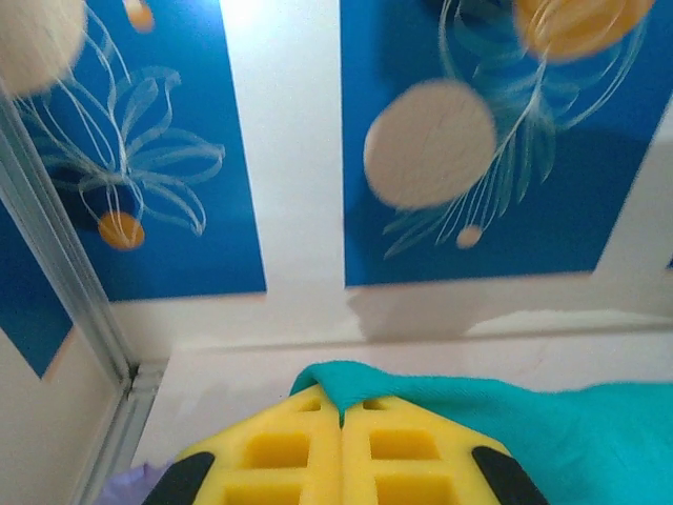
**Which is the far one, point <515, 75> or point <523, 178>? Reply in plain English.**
Probably point <523, 178>.

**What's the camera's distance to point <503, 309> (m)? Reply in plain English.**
About 0.714 m.

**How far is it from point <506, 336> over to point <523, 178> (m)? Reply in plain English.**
It's about 0.312 m.

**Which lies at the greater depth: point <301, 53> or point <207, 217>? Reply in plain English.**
I think point <207, 217>.

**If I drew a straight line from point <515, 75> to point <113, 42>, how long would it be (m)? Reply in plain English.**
My estimate is 0.452 m.

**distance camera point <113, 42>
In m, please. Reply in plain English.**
About 0.436 m.

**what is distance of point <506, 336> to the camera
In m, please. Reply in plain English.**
Around 0.743 m.

